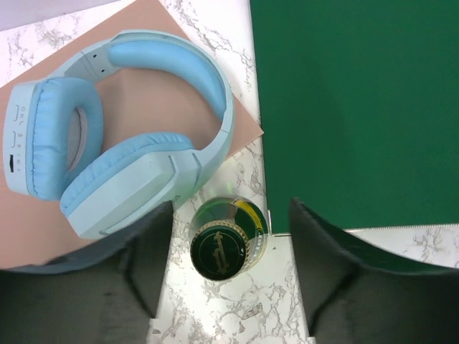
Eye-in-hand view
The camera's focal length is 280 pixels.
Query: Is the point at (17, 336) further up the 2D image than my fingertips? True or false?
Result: False.
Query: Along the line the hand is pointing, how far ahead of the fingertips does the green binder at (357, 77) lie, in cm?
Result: 18.5 centimetres.
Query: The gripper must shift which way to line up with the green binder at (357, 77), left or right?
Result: Right, no doubt.
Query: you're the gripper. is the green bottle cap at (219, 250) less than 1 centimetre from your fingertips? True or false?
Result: False
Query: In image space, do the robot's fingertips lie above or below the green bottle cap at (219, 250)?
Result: In the image, the robot's fingertips are above the green bottle cap at (219, 250).
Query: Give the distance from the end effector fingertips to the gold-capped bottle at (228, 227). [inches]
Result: roughly 0.8 inches
